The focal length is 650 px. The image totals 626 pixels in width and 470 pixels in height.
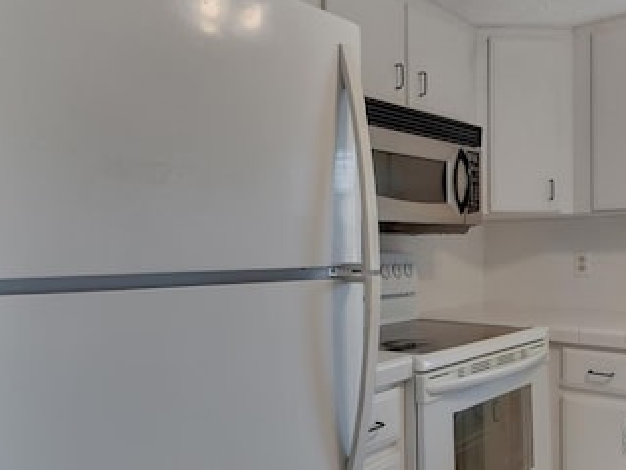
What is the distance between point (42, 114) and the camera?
0.87 meters

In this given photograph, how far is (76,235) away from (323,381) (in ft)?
1.68

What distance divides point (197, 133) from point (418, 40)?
1.48 metres

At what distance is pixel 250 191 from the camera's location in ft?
3.57

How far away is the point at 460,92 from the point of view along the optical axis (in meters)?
2.48

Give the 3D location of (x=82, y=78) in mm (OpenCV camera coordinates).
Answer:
(-291, -196, 908)

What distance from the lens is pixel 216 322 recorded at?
3.37 feet

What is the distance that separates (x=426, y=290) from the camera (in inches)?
109

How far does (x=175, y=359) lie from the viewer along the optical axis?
0.98 meters

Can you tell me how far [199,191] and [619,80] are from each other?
2087 mm

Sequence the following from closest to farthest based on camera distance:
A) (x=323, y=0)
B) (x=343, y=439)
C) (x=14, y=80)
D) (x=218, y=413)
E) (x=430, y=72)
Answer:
(x=14, y=80)
(x=218, y=413)
(x=343, y=439)
(x=323, y=0)
(x=430, y=72)

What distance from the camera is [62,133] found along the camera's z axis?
89cm

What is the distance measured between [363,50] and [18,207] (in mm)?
1417

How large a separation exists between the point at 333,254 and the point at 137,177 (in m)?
0.40

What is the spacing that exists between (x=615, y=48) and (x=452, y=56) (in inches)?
26.3

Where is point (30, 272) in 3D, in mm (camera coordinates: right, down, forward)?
(-344, 50, 853)

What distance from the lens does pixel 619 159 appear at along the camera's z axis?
248 cm

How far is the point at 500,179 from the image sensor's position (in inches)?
101

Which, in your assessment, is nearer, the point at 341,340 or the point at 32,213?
the point at 32,213

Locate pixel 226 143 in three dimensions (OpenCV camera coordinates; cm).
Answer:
(-13, -14, 106)

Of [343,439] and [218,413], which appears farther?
[343,439]

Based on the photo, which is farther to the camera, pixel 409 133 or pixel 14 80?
pixel 409 133

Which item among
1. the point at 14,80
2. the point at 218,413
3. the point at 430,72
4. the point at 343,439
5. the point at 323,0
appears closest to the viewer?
the point at 14,80
